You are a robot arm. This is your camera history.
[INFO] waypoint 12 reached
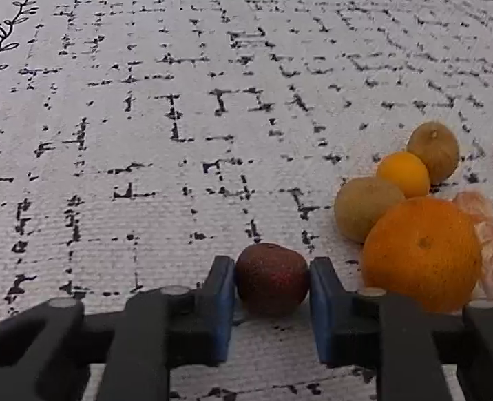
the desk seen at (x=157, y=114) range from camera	24.6 cm
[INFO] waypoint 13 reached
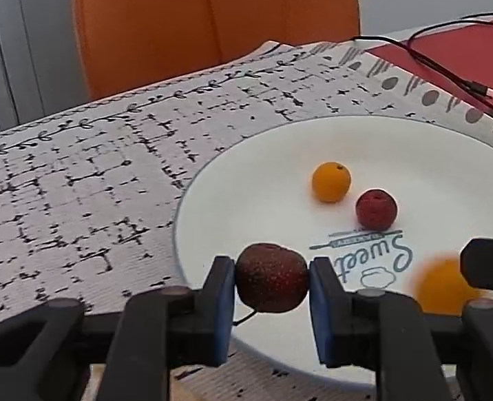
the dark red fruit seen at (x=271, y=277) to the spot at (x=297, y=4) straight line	73.6 cm
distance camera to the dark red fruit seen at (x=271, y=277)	14.0 cm
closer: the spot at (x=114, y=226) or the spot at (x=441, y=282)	The spot at (x=441, y=282)
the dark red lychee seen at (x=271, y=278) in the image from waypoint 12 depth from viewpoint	14.7 cm
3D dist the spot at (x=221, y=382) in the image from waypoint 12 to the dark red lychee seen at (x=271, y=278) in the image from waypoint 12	3.6 cm
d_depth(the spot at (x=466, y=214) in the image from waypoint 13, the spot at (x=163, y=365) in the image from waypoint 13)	21.1 cm
